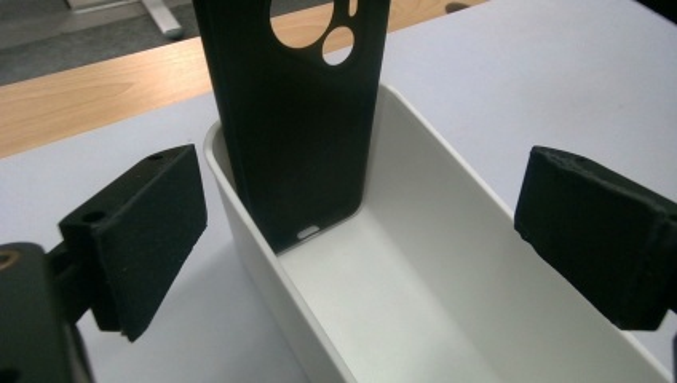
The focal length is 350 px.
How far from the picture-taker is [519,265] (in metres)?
0.148

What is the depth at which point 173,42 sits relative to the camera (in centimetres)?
130.7

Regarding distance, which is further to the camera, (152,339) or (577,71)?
(577,71)

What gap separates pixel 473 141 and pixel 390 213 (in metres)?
0.130

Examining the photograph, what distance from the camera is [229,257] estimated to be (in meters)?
0.210

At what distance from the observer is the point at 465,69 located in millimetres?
353

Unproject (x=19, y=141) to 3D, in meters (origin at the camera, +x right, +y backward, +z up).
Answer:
(-0.236, -0.255, 0.038)

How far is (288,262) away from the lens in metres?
0.213

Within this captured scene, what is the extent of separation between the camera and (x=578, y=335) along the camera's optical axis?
0.452 ft

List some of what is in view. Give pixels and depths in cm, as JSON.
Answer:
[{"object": "white oblong bin", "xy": [415, 280], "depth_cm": 21.5}, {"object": "black phone case", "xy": [296, 120], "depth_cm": 15.8}]

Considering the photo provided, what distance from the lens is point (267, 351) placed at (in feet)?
0.607

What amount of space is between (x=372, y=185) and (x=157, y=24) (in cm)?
147.3

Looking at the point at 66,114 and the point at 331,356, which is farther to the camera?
the point at 66,114

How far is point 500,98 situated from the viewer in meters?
0.336

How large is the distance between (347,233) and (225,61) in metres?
0.137

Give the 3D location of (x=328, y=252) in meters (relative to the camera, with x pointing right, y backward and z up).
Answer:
(-0.007, -0.220, -0.039)

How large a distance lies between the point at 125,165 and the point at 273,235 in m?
0.121

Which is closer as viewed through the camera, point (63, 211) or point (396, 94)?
point (396, 94)
